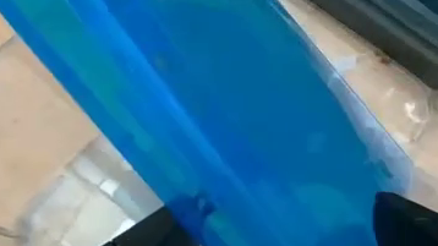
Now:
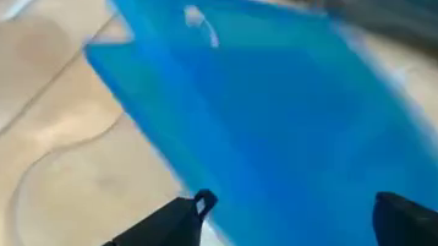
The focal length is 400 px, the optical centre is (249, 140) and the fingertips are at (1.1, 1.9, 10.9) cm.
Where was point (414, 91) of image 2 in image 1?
[356, 84]
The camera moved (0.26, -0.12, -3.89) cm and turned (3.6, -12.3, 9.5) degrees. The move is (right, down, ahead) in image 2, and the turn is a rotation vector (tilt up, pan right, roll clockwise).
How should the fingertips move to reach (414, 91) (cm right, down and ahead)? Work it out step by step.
In image 1: (356, 84)
Lens distortion: small
Corrected for the turn = (356, 84) rotated by (-3.6, 12.3, -9.5) degrees = (444, 80)
Disparity in x = 444 − 414 = 30 px
Pixels from centre = 444 − 249 = 195 px
Depth = (focal length × move right − pixels from centre × move ahead) / disparity = (400 × 0.26 − 195 × (-3.89)) / 30 = (104 − (-758.55)) / 30 = 862.55 / 30 = 28.8 cm
Right of the camera = (x − centre x) × depth / focal length = (414 − 249) × 28.8 / 400 = 11.9 cm
Down from the camera = (y − centre y) × depth / focal length = (91 − 140) × 28.8 / 400 = -3.5 cm
Offset = (right, down, depth) − fingertips = (11.9, -3.5, 28.8) − (1.1, 1.9, 10.9) = (10.8, -5.4, 17.9) cm
If I closed now, would that point be between the fingertips? no
